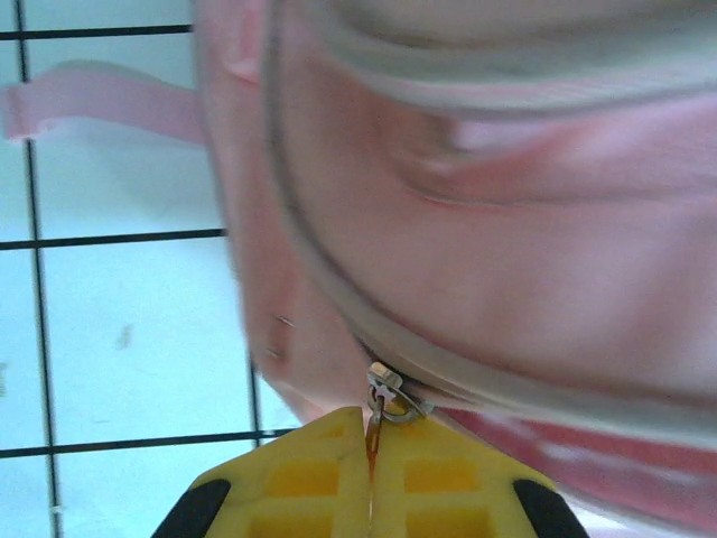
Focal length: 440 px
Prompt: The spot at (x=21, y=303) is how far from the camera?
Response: It's roughly 213 mm from the lens.

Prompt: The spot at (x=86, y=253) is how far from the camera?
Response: It's roughly 213 mm from the lens.

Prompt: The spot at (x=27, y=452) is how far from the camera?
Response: It's roughly 214 mm from the lens.

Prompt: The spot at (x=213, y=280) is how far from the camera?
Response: It's roughly 216 mm from the lens.

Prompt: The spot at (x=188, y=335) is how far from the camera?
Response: It's roughly 216 mm from the lens.

